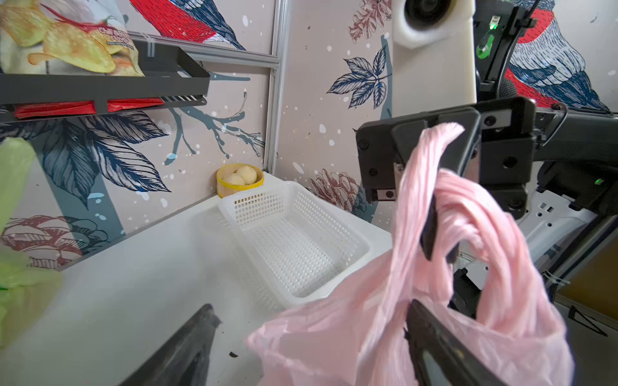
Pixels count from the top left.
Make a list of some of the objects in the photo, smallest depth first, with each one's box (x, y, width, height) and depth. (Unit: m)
- black shelf tray: [0, 41, 210, 82]; 0.474 m
- white plastic basket: [219, 181, 151, 126]; 0.637 m
- yellow bowl: [216, 163, 48, 35]; 0.725 m
- egg: [224, 173, 21, 12]; 0.747 m
- egg: [236, 165, 21, 20]; 0.796 m

